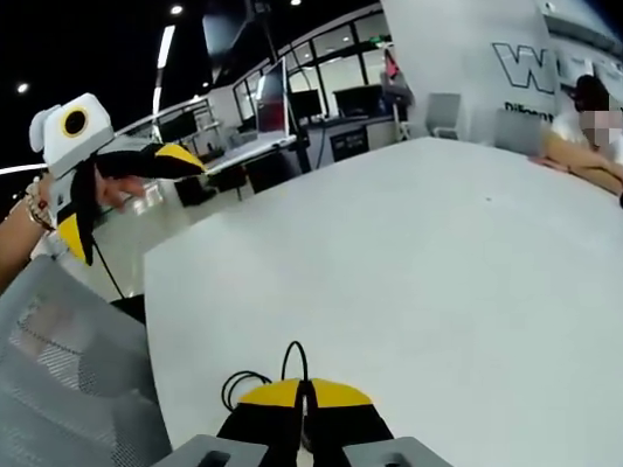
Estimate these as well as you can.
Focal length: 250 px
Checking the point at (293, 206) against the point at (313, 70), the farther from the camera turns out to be the point at (313, 70).
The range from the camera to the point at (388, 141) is 2329 mm.
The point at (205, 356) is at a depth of 214 mm.
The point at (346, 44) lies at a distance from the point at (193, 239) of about 3836 mm.
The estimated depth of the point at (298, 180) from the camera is 679 mm.
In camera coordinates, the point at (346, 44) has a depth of 2900 mm.
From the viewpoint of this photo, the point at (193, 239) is 478 mm away.
